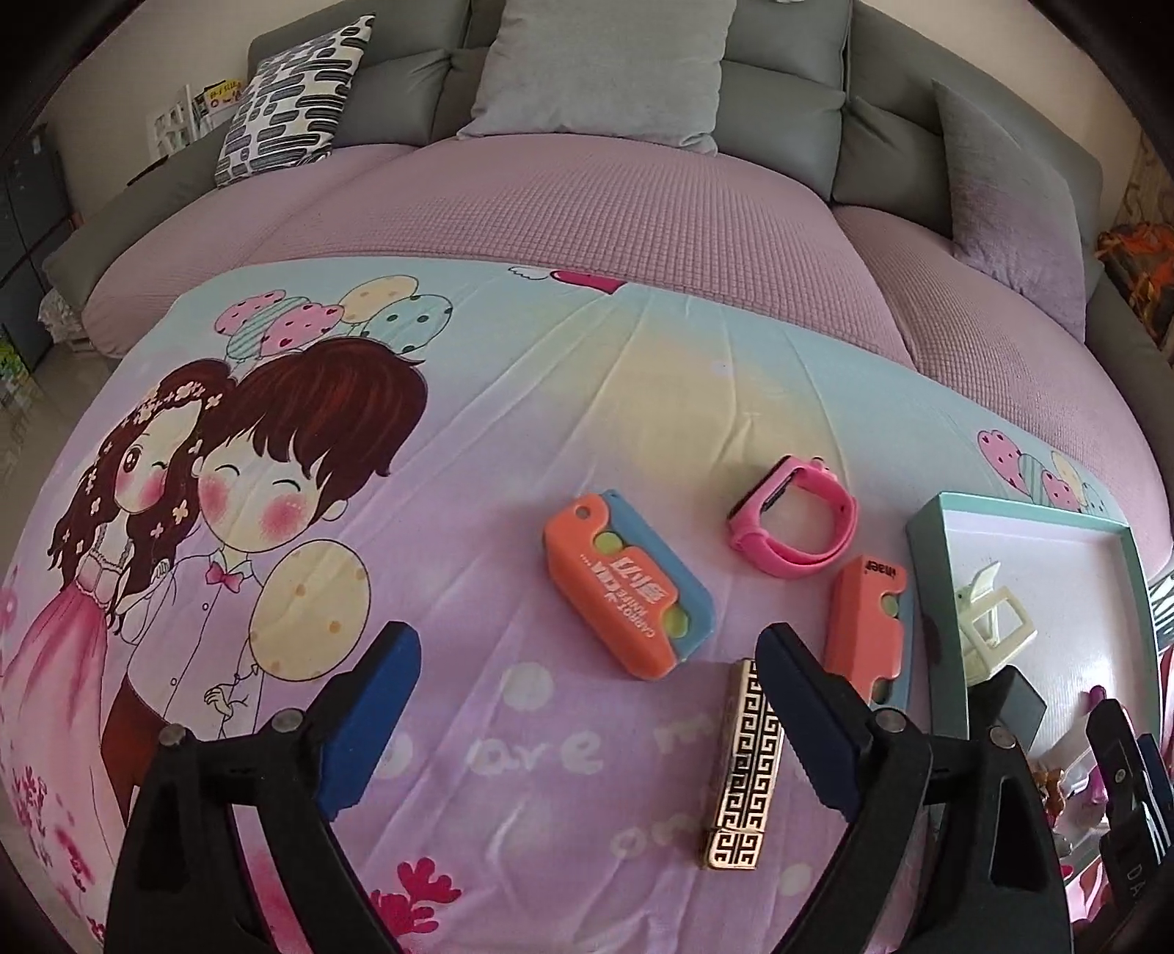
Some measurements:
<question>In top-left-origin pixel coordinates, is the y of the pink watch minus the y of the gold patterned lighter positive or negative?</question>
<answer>negative</answer>
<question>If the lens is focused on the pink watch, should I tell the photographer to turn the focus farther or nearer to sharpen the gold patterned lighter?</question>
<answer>nearer</answer>
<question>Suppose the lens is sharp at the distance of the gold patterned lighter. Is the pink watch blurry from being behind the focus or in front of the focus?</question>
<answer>behind the focus</answer>
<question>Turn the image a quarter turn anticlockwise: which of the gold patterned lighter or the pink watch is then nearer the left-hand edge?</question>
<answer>the pink watch</answer>
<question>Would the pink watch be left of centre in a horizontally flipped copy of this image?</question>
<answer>yes</answer>
